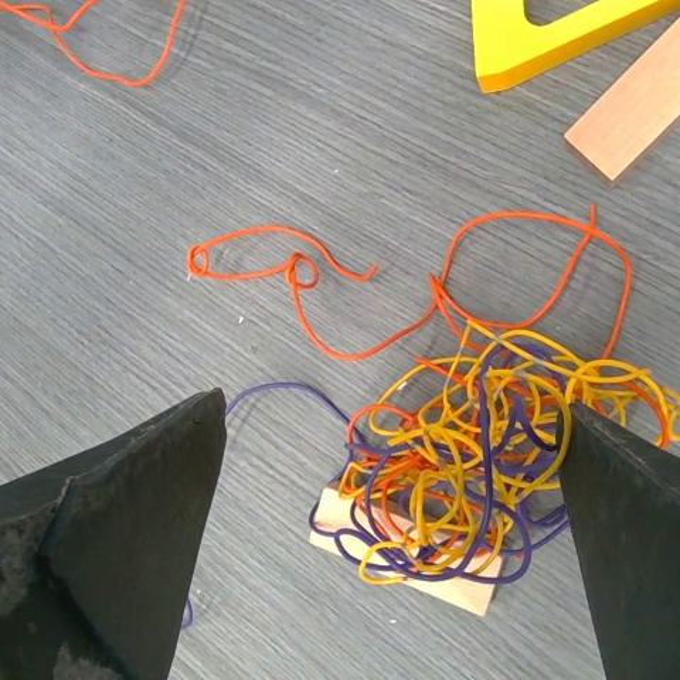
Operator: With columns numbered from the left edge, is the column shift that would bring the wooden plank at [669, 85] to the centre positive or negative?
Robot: negative
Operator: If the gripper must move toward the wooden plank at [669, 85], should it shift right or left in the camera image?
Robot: right
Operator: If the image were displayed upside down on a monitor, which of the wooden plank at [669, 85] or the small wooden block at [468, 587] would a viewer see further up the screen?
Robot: the small wooden block
